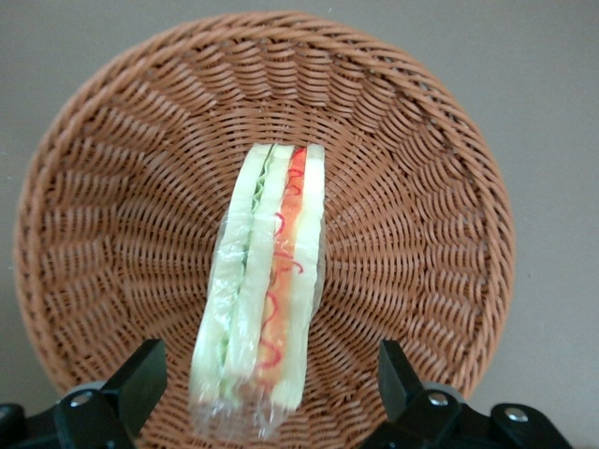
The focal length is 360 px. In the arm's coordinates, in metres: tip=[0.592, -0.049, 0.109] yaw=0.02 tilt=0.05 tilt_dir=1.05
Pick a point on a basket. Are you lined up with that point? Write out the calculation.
Basket: at (421, 187)
Where the gripper would land: (275, 345)
Gap right in the picture ~ 0.097 m
Gap up in the picture ~ 0.069 m
Picture right, in the arm's axes = (cos(yaw), sin(yaw)) = (cos(0.02), sin(0.02)) = (1.000, 0.020)
Picture up, in the arm's axes = (-sin(yaw), cos(yaw)) = (-0.020, 1.000)
Move = gap right * picture right + gap up * picture up = 0.097 * (1.000, 0.020) + 0.069 * (-0.020, 1.000) = (0.096, 0.071) m
Goal = tip + move = (0.592, -0.049) + (0.096, 0.071) = (0.688, 0.022) m
Distance to move = sqrt(0.096**2 + 0.071**2) = 0.119 m
Lined up (within 0.02 m)? 0.119 >= 0.02, so no
